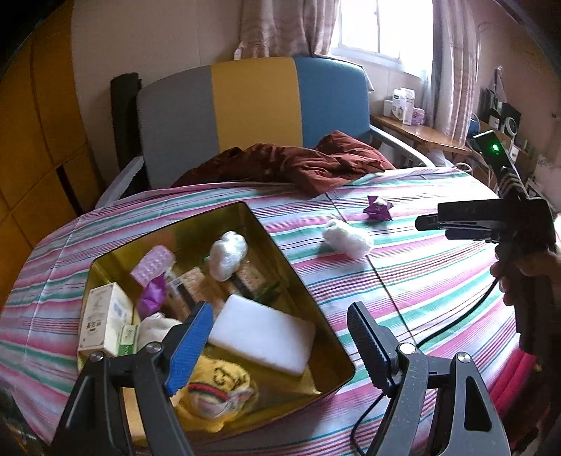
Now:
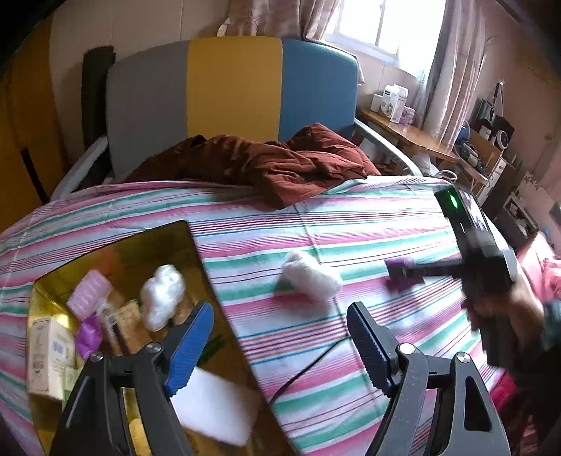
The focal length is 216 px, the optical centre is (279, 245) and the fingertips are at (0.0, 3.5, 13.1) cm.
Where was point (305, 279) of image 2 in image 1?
[342, 239]
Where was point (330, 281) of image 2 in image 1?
[362, 239]
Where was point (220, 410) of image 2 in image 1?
[281, 341]
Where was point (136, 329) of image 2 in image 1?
[201, 285]
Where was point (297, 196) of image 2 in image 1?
[328, 186]
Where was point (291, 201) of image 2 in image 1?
[323, 190]
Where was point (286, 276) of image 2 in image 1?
[326, 241]
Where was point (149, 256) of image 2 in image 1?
[211, 234]
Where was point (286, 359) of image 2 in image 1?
[333, 302]
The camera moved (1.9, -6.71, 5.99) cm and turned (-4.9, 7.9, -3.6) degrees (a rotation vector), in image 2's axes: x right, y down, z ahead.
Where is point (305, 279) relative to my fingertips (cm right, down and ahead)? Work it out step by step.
Same point in image 1: (342, 239)
Lens distortion: small
With the camera's turn undone = (342, 239) rotated by (4.9, -7.9, 3.6) degrees = (312, 224)
Disparity in y = 224 − 279 = -55 px
Pixels from centre = 224 − 245 = -21 px
Depth = (focal length × move down − pixels from centre × move ahead) / disparity = (216 × (-6.71) − (-21) × 5.99) / (-55) = (-1449.36 − (-125.79)) / (-55) = -1323.57 / (-55) = 24.1 cm
Right of the camera = (x − centre x) × depth / focal length = (305 − 279) × 24.1 / 216 = 2.9 cm
Down from the camera = (y − centre y) × depth / focal length = (279 − 245) × 24.1 / 216 = 3.8 cm
Offset = (right, down, depth) − fingertips = (2.9, 3.8, 24.1) − (0.0, 3.5, 13.1) = (2.9, 0.3, 11.0) cm
Between the fingers? no
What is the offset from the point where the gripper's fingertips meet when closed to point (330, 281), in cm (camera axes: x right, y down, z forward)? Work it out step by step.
Same point in image 1: (362, 239)
Lens distortion: small
With the camera's turn undone = (362, 239) rotated by (4.9, -7.9, 3.6) degrees = (330, 225)
Disparity in y = 225 − 281 = -56 px
Pixels from centre = 225 − 245 = -20 px
Depth = (focal length × move down − pixels from centre × move ahead) / disparity = (216 × (-6.71) − (-20) × 5.99) / (-56) = (-1449.36 − (-119.8)) / (-56) = -1329.56 / (-56) = 23.7 cm
Right of the camera ≈ 5.8 cm
Down from the camera ≈ 4.0 cm
Offset = (right, down, depth) − fingertips = (5.8, 4.0, 23.7) − (0.0, 3.5, 13.1) = (5.8, 0.5, 10.6) cm
Between the fingers? no
